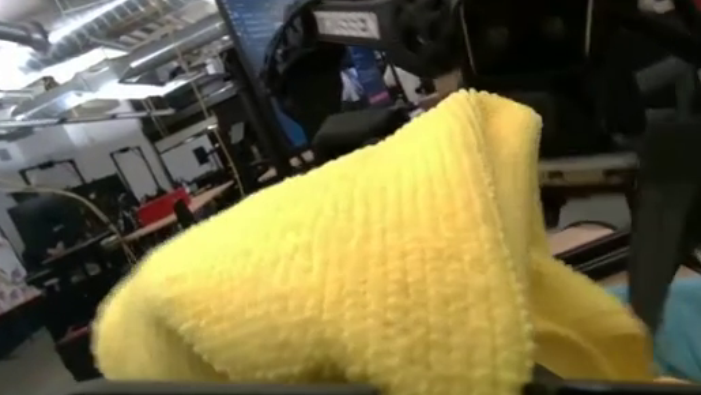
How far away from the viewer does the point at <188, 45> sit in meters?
5.38
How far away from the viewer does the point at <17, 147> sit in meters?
4.72
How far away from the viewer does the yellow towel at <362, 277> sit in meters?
0.06
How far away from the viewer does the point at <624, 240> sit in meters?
0.60
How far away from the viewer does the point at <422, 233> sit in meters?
0.07
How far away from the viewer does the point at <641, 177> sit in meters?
0.15
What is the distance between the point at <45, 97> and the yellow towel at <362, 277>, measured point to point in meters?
5.88
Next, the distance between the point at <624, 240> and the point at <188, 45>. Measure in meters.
5.64
